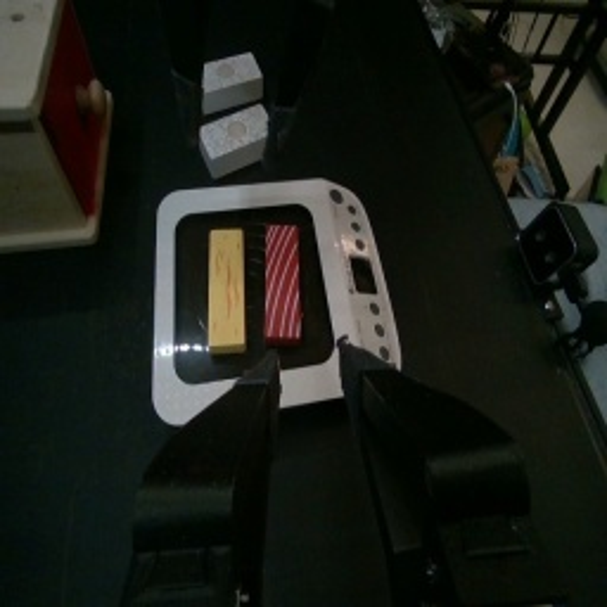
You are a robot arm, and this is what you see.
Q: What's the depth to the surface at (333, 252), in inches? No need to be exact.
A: roughly 12 inches
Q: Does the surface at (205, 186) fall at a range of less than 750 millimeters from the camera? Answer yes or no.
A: yes
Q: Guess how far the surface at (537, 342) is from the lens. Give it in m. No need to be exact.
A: roughly 0.32 meters
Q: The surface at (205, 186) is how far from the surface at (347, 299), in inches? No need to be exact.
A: roughly 6 inches
